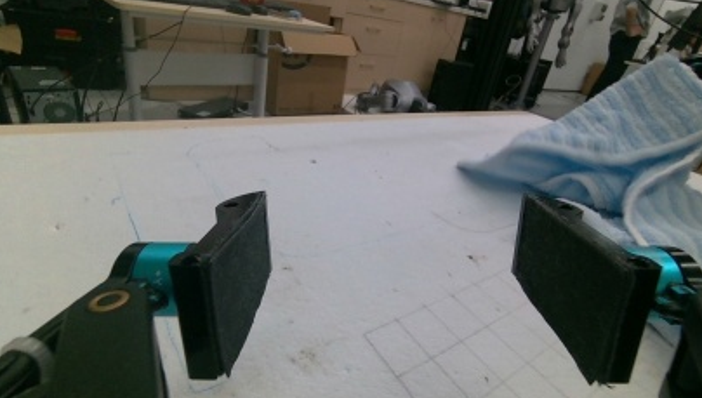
closer to camera: the surface at (2, 291) or the surface at (556, 44)? -> surface at (2, 291)
distance from camera to the surface at (494, 28) (metres)? -> 1.43
What is the depth value of the surface at (668, 338) (metres)? -> 0.20
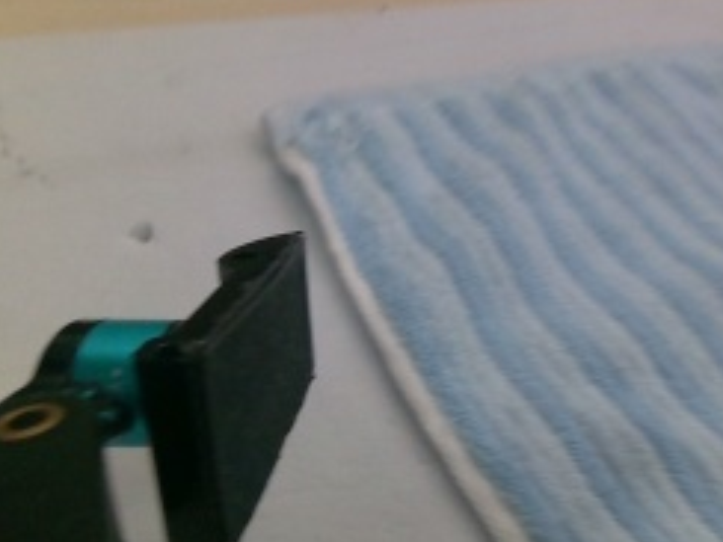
closer to camera: the surface at (66, 84) or the surface at (315, 475)? -> surface at (315, 475)
distance from camera to the surface at (490, 502) (metres)? -> 0.13
What is the depth value of the surface at (505, 155) (metres)? -> 0.21
